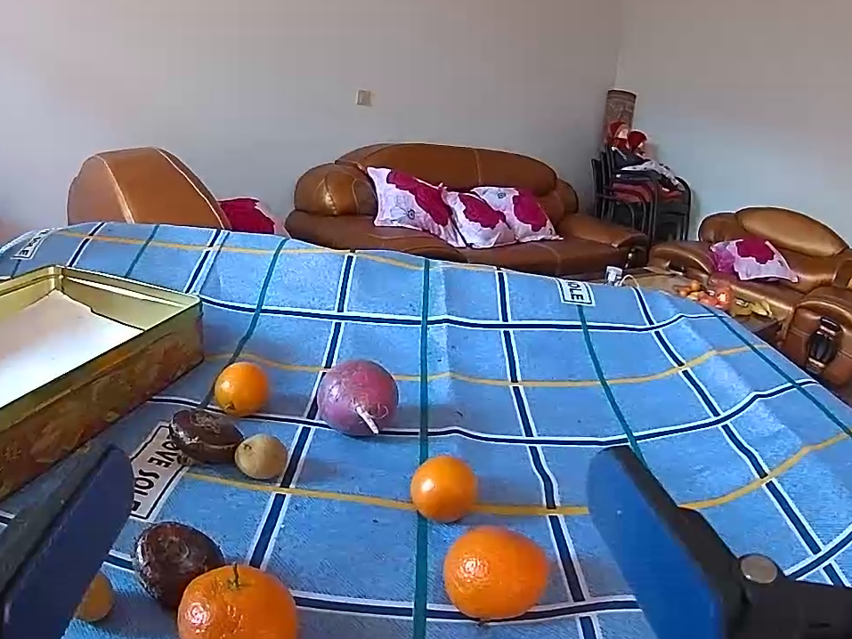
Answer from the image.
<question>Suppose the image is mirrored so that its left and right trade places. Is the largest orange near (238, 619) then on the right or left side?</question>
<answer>Right</answer>
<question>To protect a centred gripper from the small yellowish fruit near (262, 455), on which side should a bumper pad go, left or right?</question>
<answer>Left</answer>
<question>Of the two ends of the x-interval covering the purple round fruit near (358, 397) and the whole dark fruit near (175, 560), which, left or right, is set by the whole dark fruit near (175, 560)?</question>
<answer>Left</answer>
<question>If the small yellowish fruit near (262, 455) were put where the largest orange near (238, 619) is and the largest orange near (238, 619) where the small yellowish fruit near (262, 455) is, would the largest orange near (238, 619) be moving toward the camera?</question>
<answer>No</answer>
